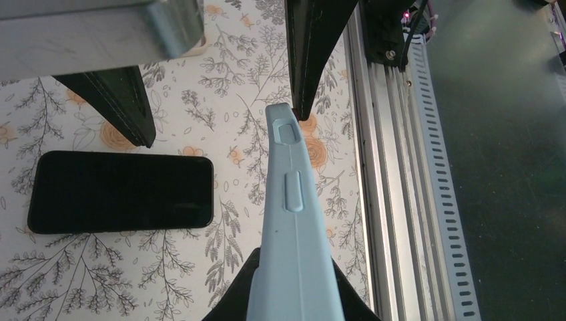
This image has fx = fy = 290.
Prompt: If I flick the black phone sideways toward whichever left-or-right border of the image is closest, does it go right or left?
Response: left

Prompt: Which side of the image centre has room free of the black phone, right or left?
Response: right

